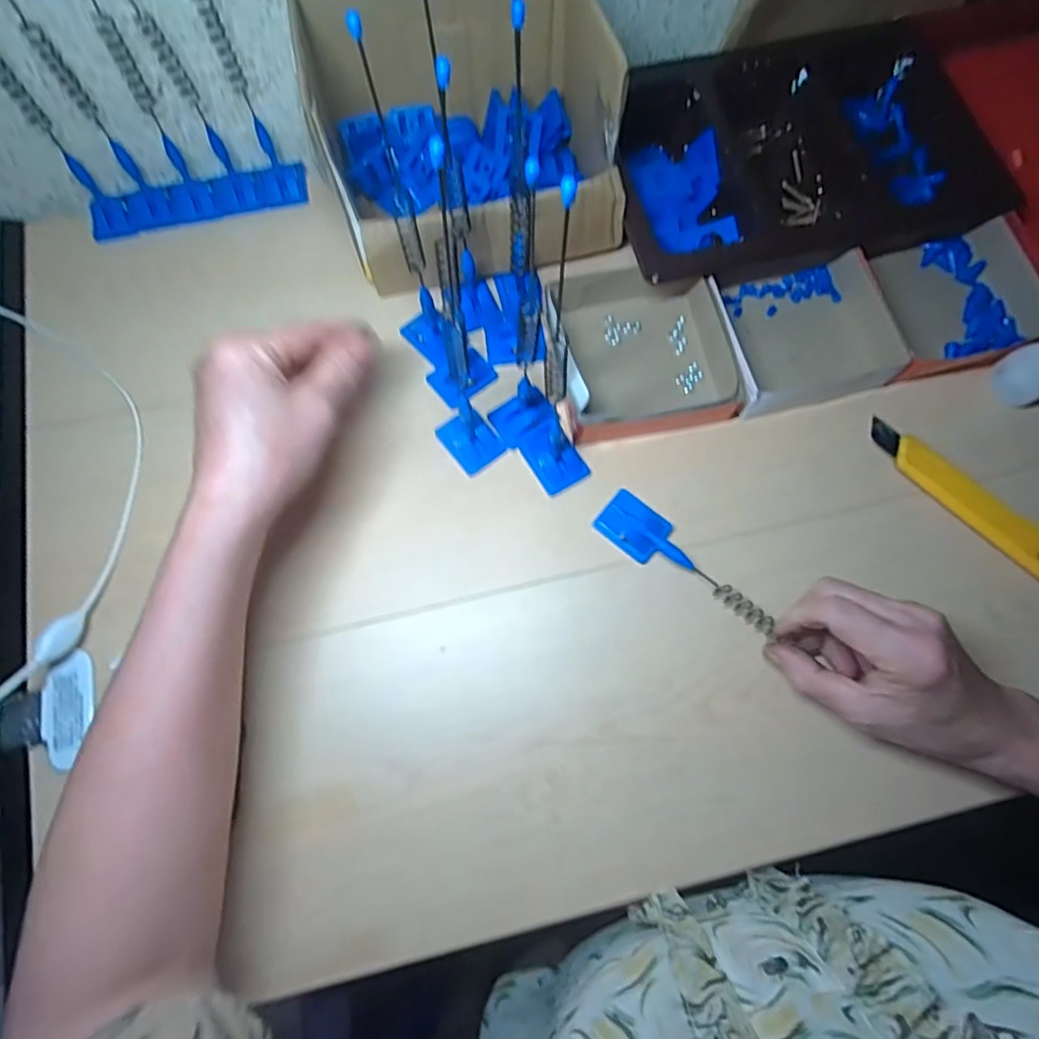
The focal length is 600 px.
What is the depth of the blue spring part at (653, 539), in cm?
39.2
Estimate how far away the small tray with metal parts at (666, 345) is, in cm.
44.0
